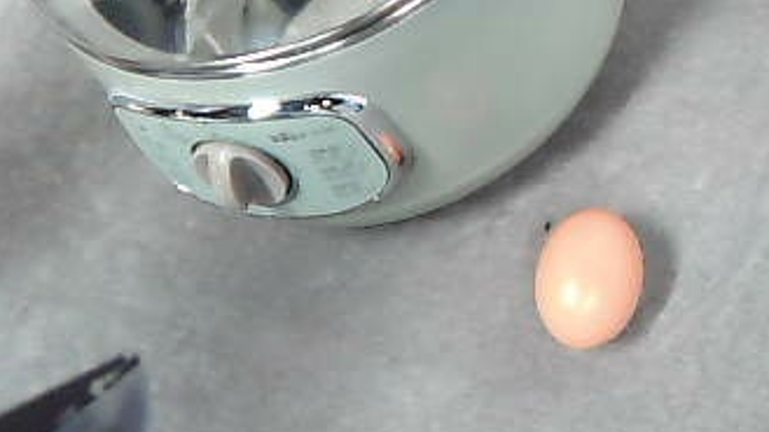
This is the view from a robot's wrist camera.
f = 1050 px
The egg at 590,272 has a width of 4.2 centimeters.
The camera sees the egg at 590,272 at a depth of 41.0 centimeters.
